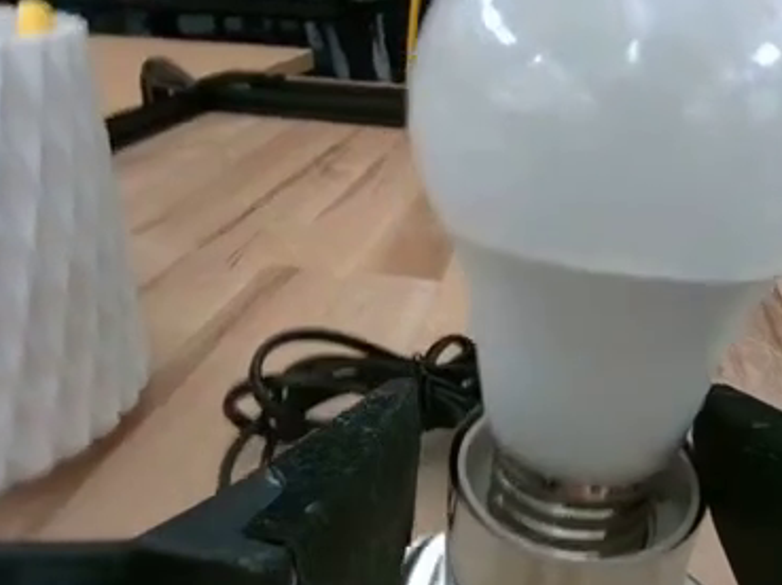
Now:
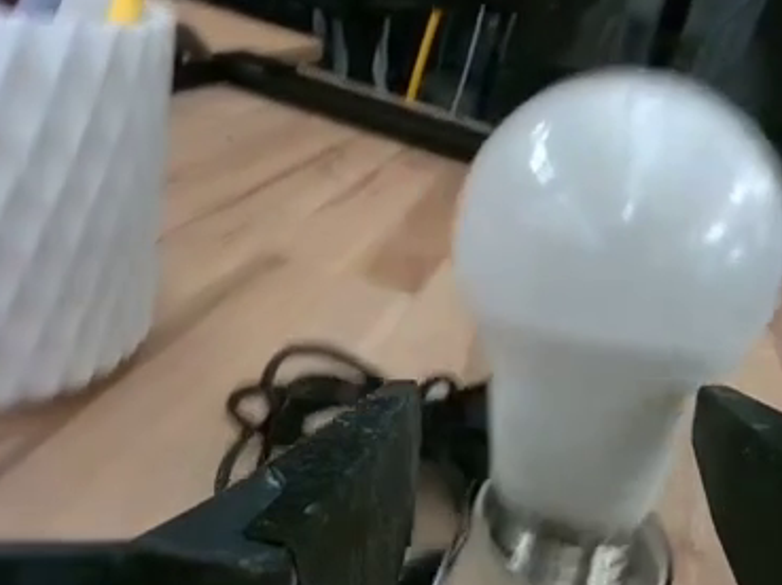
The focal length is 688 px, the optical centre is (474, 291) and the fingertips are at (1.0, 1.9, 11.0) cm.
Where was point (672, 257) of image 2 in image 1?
[707, 103]
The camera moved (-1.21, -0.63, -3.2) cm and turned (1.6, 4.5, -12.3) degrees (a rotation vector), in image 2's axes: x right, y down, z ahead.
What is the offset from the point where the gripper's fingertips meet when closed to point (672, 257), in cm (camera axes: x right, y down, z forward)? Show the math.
In image 1: (707, 103)
Lens distortion: small
Corrected for the turn = (707, 103) rotated by (-1.6, -4.5, 12.3) degrees = (679, 174)
Shift in y = 174 - 257 = -83 px
Pixels from centre = 174 - 291 = -117 px
Depth = (focal length * move down - pixels from centre * move ahead) / shift = (688 * (-0.63) - (-117) * (-3.2)) / (-83) = (-433.44 - 374.4) / (-83) = -807.84 / (-83) = 9.7 cm
Right of the camera = (x - centre x) * depth / focal length = (672 - 474) * 9.7 / 688 = 2.8 cm
Down from the camera = (y - centre y) * depth / focal length = (257 - 291) * 9.7 / 688 = -0.5 cm
From the fingertips = (right, down, depth) - fingertips = (2.8, -0.5, 9.7) - (1.0, 1.9, 11.0) = (1.8, -2.4, -1.3) cm
Would the fingertips close on that exact spot? no
